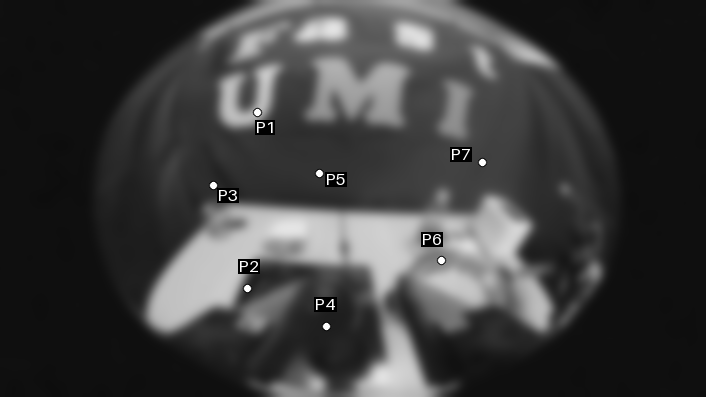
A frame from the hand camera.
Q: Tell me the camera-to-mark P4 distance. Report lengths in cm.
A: 23.3 cm.
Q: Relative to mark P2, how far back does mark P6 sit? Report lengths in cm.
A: 9.1 cm.
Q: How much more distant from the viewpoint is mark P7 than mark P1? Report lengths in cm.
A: 10.7 cm.
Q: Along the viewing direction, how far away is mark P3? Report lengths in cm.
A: 68.6 cm.
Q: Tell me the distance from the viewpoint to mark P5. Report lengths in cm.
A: 67.8 cm.
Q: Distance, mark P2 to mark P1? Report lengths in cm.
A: 65.2 cm.
